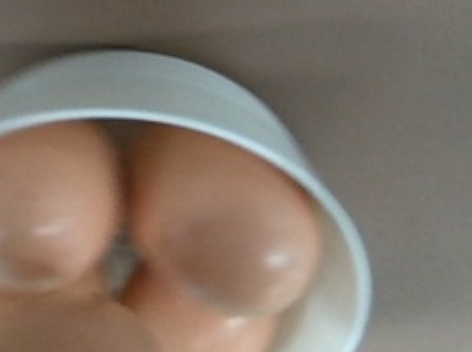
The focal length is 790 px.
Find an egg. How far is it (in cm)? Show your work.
Location: (225, 225)
Opposite edges: (129, 178), (316, 271)
Apparent size = sqrt((316 - 129)^2 + (271 - 178)^2) = 209 px
Actual size: about 4.7 cm
Depth = focal length * actual size / apparent size = 790 * 4.7 / 209 = 17.8 cm
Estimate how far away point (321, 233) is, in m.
0.179
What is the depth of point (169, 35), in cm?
19.9
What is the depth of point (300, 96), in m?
0.208
